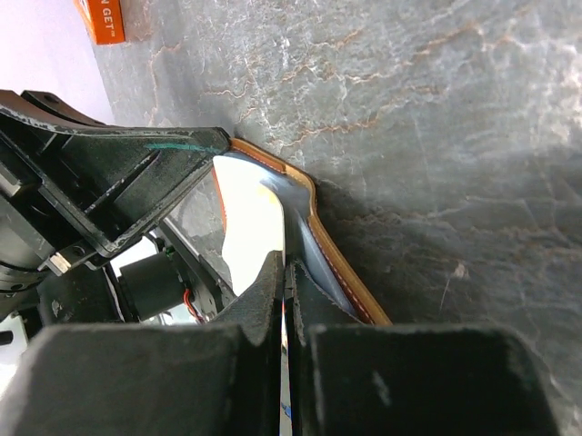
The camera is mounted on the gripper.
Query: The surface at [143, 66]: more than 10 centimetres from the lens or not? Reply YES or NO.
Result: YES.
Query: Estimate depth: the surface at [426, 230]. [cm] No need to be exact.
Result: The depth is 10 centimetres.
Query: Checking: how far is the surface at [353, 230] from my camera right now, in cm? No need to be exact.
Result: I'd estimate 13 centimetres.
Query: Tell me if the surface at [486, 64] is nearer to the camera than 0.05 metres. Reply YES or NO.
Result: NO.
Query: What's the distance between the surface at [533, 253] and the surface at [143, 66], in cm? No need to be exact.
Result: About 31 centimetres.
